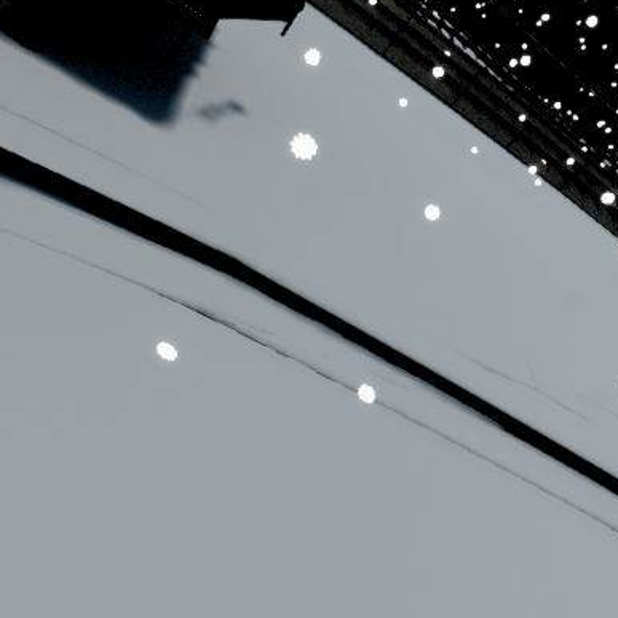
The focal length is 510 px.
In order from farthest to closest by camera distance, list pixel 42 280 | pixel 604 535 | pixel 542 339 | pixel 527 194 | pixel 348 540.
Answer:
pixel 527 194, pixel 542 339, pixel 604 535, pixel 348 540, pixel 42 280

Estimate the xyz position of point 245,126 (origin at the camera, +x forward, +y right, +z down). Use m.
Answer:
(4.89, -0.62, -1.80)

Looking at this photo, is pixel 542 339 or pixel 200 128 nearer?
pixel 200 128

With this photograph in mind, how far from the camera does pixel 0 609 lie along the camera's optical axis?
2.11 m

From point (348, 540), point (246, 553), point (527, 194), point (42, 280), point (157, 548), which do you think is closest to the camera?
point (157, 548)

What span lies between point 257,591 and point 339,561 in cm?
57

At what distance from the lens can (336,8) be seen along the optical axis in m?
10.2

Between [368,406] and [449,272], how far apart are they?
7.43 ft

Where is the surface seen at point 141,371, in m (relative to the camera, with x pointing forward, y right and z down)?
(3.04, -0.97, 0.35)

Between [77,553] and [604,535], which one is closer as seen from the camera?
[77,553]

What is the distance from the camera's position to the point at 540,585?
3.93 meters

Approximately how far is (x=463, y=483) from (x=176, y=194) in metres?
3.11

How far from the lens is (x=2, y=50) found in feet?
11.5

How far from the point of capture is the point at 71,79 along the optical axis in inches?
149

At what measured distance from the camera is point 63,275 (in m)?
3.08

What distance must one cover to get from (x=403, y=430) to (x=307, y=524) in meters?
1.26

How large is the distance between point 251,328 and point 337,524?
137cm

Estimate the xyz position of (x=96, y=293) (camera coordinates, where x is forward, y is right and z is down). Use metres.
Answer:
(3.16, -1.30, -0.11)

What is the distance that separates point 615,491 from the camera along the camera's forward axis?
17.2 ft

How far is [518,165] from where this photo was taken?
1179 cm

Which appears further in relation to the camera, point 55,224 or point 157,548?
point 55,224

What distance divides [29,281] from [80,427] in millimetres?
910

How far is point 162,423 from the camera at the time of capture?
2.93 meters
